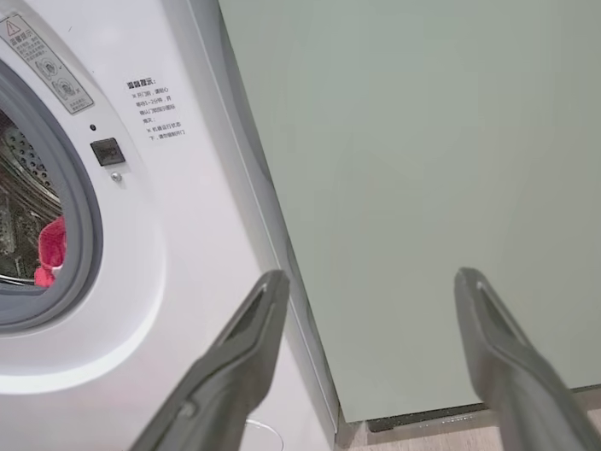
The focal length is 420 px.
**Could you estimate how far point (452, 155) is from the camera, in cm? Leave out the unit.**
37.4

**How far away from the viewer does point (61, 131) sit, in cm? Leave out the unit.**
41.5

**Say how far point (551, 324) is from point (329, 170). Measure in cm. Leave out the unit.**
32.5

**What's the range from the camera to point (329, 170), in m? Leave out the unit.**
0.393

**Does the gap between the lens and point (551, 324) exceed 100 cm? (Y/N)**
N

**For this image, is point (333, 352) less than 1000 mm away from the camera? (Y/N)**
Y

